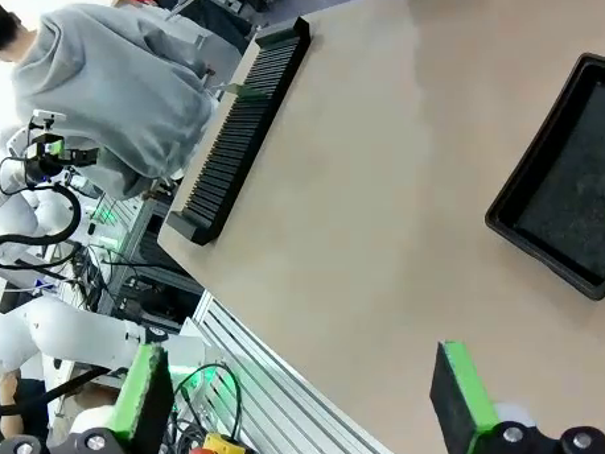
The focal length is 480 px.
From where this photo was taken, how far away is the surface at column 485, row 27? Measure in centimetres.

52 centimetres

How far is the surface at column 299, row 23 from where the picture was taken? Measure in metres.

0.87 metres

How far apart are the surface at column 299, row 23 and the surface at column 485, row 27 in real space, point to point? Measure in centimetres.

45 centimetres

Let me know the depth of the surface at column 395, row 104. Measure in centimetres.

61 centimetres

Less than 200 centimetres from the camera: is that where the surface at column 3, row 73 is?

nope

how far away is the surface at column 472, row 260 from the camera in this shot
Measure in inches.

17 inches

